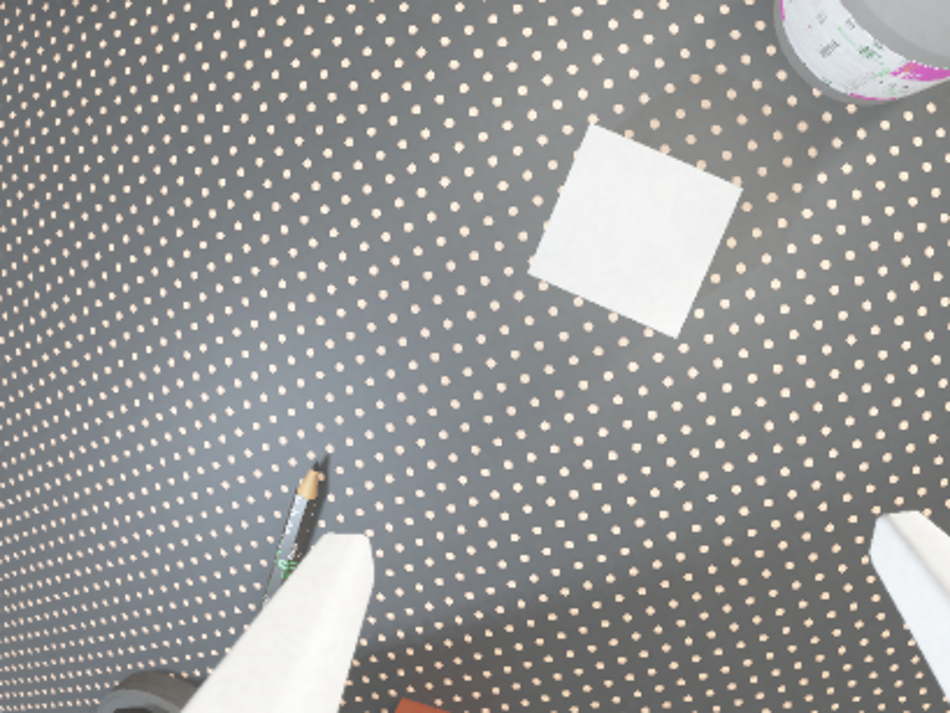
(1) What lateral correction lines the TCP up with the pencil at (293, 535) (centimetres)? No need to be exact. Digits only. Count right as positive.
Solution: -11
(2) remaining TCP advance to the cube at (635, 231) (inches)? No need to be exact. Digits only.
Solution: 4
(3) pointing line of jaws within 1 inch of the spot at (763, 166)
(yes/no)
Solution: No.
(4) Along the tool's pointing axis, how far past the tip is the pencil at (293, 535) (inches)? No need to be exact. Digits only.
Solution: 6
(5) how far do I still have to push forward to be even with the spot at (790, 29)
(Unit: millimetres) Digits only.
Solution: 131
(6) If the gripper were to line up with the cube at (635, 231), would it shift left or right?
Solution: right
